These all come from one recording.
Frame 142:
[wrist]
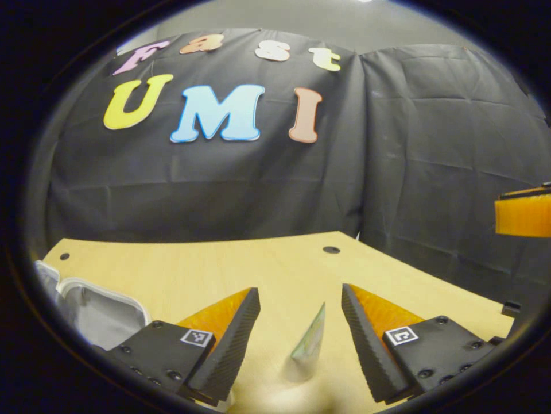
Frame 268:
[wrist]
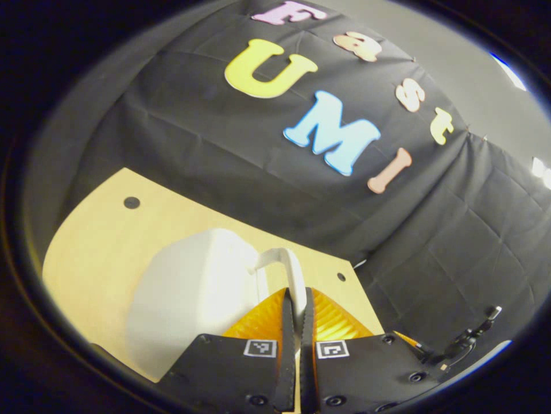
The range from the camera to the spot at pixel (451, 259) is 727 mm.
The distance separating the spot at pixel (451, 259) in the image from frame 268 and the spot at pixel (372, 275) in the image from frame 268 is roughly 583 mm.
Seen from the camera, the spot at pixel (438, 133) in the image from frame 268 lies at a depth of 737 mm.
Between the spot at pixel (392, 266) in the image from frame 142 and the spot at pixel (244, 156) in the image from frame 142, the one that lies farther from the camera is the spot at pixel (244, 156) in the image from frame 142.
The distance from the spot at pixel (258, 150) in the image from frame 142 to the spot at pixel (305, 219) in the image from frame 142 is 445 mm.
